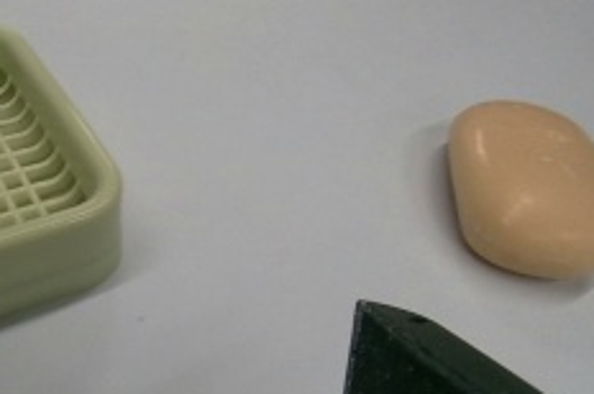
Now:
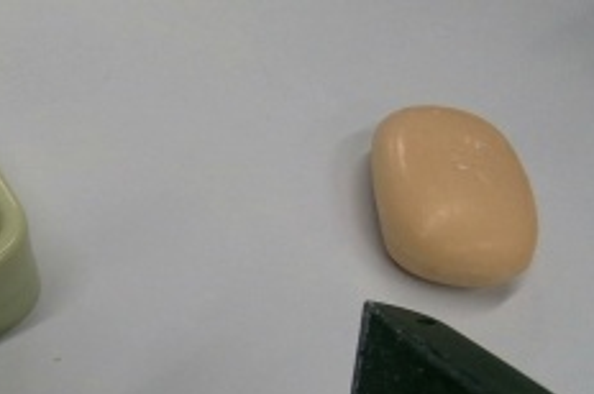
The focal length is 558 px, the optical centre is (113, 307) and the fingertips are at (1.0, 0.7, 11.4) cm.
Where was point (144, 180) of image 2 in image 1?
[221, 158]
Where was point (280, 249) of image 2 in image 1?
[357, 231]
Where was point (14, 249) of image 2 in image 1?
[106, 208]
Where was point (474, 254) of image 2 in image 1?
[557, 244]
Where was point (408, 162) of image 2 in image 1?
[488, 153]
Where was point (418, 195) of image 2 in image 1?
[499, 185]
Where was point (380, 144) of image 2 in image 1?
[458, 136]
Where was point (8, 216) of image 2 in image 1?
[102, 176]
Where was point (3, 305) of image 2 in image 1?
[92, 261]
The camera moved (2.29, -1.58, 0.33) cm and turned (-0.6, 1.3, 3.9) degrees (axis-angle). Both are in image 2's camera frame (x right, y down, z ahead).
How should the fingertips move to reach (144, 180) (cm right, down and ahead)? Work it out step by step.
Match in image 1: (221, 158)
Lens distortion: small
Corrected for the turn = (221, 158) rotated by (0.6, -1.3, -3.9) degrees = (198, 146)
Parallax in x = 198 − 144 = 54 px
Pixels from centre = 198 − 113 = 85 px
Depth = (focal length × move right − pixels from centre × move ahead) ÷ parallax = (558 × 2.29 − 85 × 0.33) ÷ 54 = (1277.82 − 28.05) ÷ 54 = 1249.77 ÷ 54 = 23.1 cm
Right of the camera = (x − centre x) × depth ÷ focal length = (144 − 113) × 23.1 ÷ 558 = 1.3 cm
Down from the camera = (y − centre y) × depth ÷ focal length = (180 − 307) × 23.1 ÷ 558 = -5.3 cm
Offset = (right, down, depth) − fingertips = (1.3, -5.3, 23.1) − (1.0, 0.7, 11.4) = (0.3, -6.0, 11.7) cm
Between the fingers? no
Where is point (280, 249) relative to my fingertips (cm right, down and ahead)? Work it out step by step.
Match in image 1: (357, 231)
Lens distortion: small
Corrected for the turn = (357, 231) rotated by (0.6, -1.3, -3.9) degrees = (337, 210)
Parallax in x = 337 − 280 = 57 px
Pixels from centre = 337 − 113 = 224 px
Depth = (focal length × move right − pixels from centre × move ahead) ÷ parallax = (558 × 2.29 − 224 × 0.33) ÷ 57 = (1277.82 − 73.92) ÷ 57 = 1203.9 ÷ 57 = 21.1 cm
Right of the camera = (x − centre x) × depth ÷ focal length = (280 − 113) × 21.1 ÷ 558 = 6.3 cm
Down from the camera = (y − centre y) × depth ÷ focal length = (249 − 307) × 21.1 ÷ 558 = -2.2 cm
Offset = (right, down, depth) − fingertips = (6.3, -2.2, 21.1) − (1.0, 0.7, 11.4) = (5.3, -2.9, 9.7) cm
Between the fingers? no
